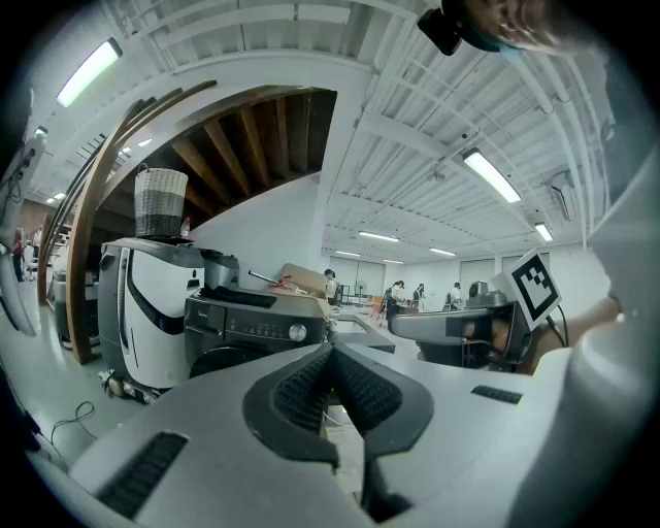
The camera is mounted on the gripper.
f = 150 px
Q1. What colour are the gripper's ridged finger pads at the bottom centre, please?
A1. The ridged finger pads are black.

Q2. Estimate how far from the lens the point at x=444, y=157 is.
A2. 4.2 feet

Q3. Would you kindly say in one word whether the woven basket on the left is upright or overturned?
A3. Upright

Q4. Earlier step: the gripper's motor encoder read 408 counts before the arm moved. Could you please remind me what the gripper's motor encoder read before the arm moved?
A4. 408 counts

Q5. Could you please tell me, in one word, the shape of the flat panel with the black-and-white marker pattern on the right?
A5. Square

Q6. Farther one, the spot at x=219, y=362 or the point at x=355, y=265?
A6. the point at x=355, y=265

